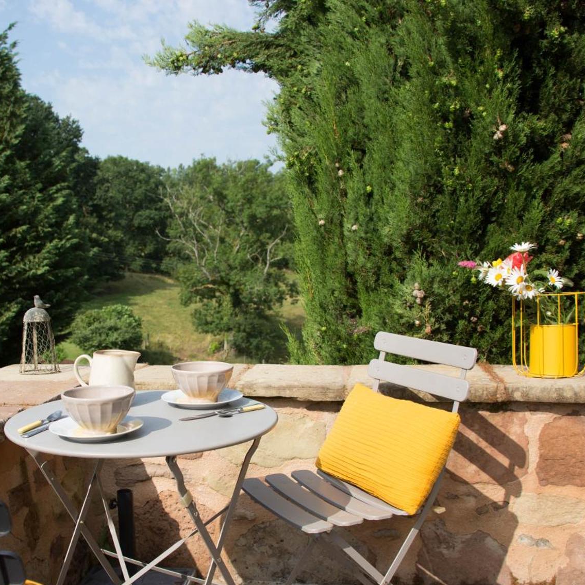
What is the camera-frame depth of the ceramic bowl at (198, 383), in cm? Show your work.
Edge pixels: (171, 372), (231, 374)
Physical size parallel to the image plane: about 19.1 cm
Apparent size = sqrt((231 - 171)^2 + (374 - 372)^2) = 60 px
Focal length: about 690 px
Depth = focal length * physical size / apparent size = 690 * 19.1 / 60 = 219.7 cm
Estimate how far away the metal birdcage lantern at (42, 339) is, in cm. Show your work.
Edge pixels: (37, 295), (37, 374)
Physical size parallel to the image plane: about 37.7 cm
Apparent size = 374 - 295 = 79 px
Depth = focal length * physical size / apparent size = 690 * 37.7 / 79 = 329.3 cm
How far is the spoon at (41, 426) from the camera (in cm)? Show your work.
Edge pixels: (21, 436), (63, 413)
Physical size parallel to the image plane: about 14.0 cm
Apparent size = sqrt((63 - 21)^2 + (436 - 413)^2) = 48 px
Depth = focal length * physical size / apparent size = 690 * 14.0 / 48 = 201.2 cm
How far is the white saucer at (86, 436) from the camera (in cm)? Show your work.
Edge pixels: (48, 425), (140, 428)
Physical size parallel to the image plane: about 25.3 cm
Apparent size = sqrt((140 - 48)^2 + (428 - 425)^2) = 92 px
Depth = focal length * physical size / apparent size = 690 * 25.3 / 92 = 189.8 cm
